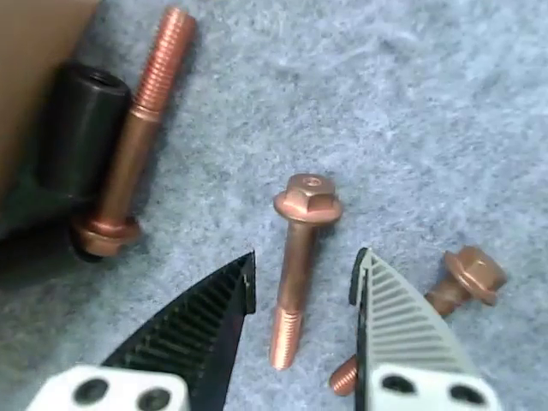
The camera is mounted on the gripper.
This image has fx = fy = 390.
Query: Looking at this photo, what's the depth of the spot at pixel <150, 40>?
Result: 9.9 cm
Query: Which one's nearer, the copper bolt located at <295, 275> or the cardboard box wall located at <35, 50>?
Result: the cardboard box wall
Query: Is the black sleeve located at <82, 128> in front of the spot at pixel <75, 313>, as seen from the camera?
Result: yes
Query: How far is the cardboard box wall located at <35, 50> from the copper bolt located at <295, 275>?
Result: 9.2 cm
Query: what is distance of the spot at pixel <144, 200> to the camera
Result: 11.8 cm
